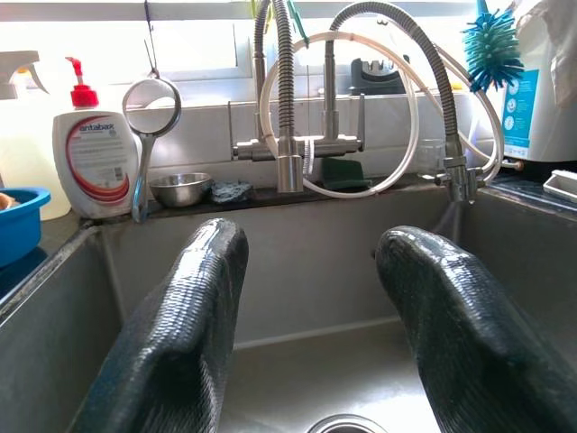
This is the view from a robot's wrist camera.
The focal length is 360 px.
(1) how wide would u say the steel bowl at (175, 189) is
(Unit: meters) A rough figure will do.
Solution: It's about 0.07 m across.
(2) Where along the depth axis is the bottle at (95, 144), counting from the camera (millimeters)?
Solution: It's 429 mm away.
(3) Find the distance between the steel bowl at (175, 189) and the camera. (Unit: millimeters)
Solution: Approximately 461 mm.
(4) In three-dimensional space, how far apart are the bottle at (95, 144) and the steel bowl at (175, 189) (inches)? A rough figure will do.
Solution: Around 4 in, point to point.
